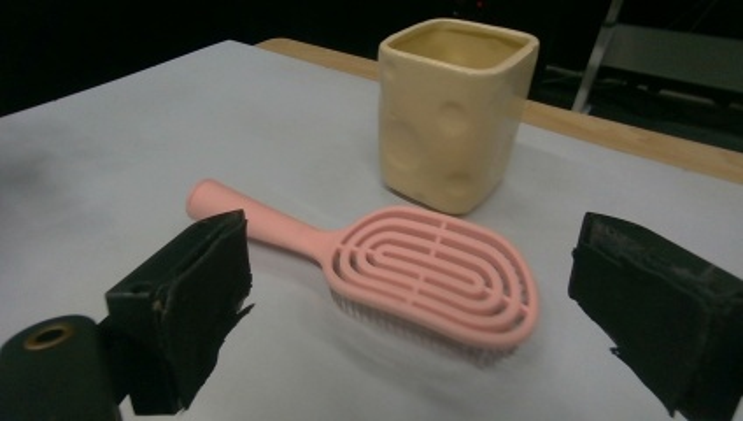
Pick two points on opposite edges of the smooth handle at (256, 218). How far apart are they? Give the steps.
Real size ≈ 2.2 cm
Edge pixels: (250, 238), (262, 204)
Apparent size = √((262 - 250)² + (238 - 204)²) = 36 px
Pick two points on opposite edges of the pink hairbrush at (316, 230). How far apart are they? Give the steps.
Real size ≈ 21.8 cm
Edge pixels: (196, 184), (536, 315)
Apparent size = √((536 - 196)² + (315 - 184)²) = 364 px
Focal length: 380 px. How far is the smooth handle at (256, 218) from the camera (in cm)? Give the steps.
Distance = focal length × real size / apparent size = 380 × 2.2 / 36 = 23.2 cm
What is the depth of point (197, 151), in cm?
35.0
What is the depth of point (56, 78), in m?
0.53
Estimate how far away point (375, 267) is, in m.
0.20
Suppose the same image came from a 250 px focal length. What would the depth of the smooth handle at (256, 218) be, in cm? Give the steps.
Distance = focal length × real size / apparent size = 250 × 2.2 / 36 = 15.3 cm
